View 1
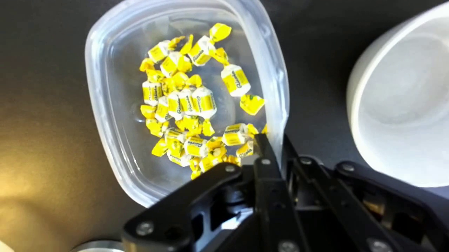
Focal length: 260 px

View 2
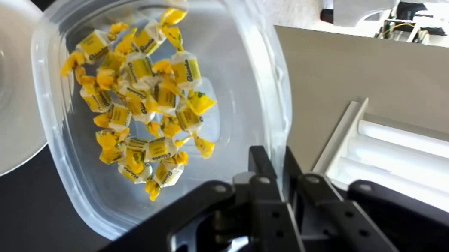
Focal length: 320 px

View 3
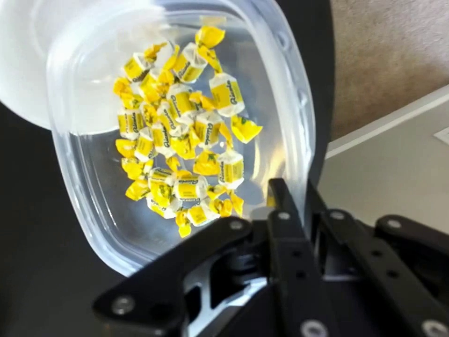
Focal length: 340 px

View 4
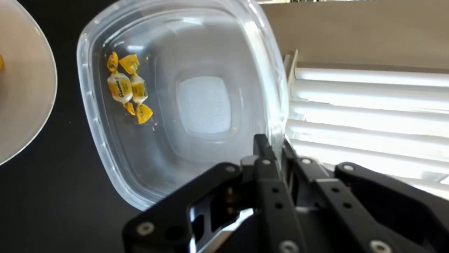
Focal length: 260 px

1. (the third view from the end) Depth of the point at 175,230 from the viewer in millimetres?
95 mm
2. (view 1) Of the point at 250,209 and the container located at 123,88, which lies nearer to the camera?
the point at 250,209
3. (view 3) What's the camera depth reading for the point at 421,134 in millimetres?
1023 mm
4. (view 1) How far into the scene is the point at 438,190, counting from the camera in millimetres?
308 mm
